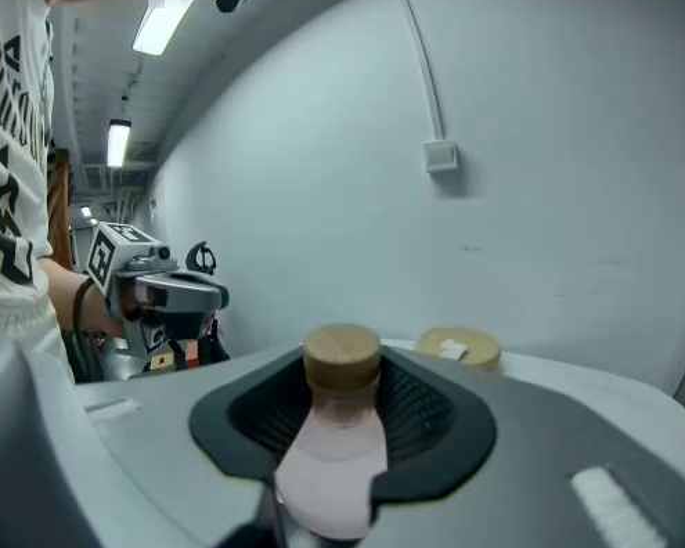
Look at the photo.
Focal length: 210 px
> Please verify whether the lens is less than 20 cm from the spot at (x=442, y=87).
No.
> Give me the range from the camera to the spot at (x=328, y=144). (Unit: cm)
~70.5 cm.
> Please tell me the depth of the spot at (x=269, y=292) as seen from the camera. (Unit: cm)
~111.6 cm.
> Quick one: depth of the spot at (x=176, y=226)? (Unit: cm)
~186.9 cm.
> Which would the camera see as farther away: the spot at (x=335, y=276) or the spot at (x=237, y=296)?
The spot at (x=237, y=296).
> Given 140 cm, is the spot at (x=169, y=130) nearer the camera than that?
No.
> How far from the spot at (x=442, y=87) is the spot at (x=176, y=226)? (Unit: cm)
~253.1 cm.
